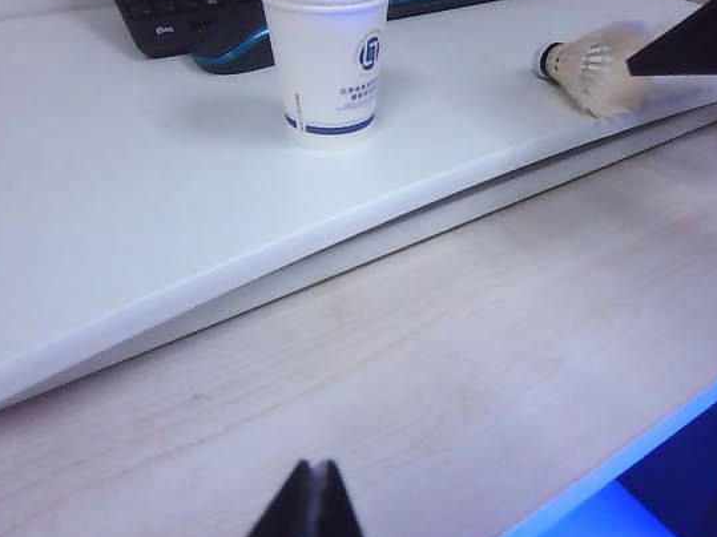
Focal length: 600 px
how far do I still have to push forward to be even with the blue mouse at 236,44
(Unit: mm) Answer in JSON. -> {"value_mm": 384}
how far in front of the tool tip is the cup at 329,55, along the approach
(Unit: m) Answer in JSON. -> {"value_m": 0.258}
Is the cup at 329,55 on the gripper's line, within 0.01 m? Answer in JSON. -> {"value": false}
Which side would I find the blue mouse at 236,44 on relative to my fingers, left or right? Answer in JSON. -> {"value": "left"}
